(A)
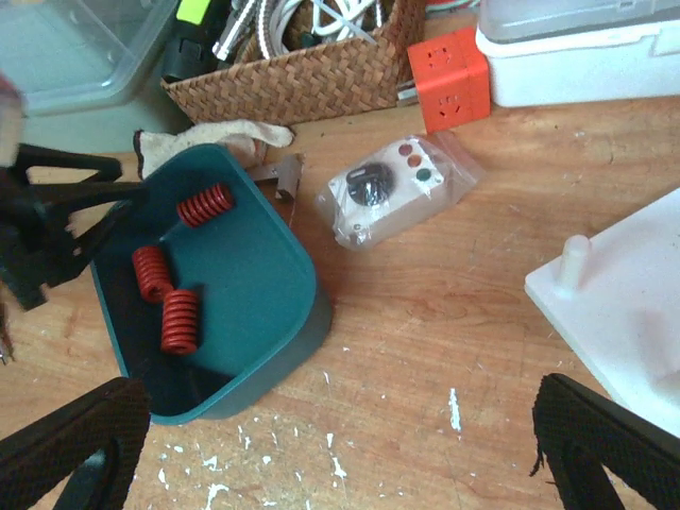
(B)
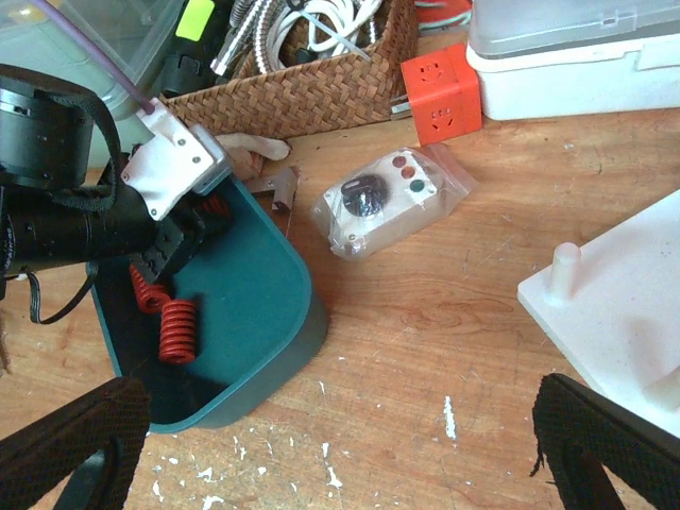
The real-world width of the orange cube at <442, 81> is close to 6.0 cm.
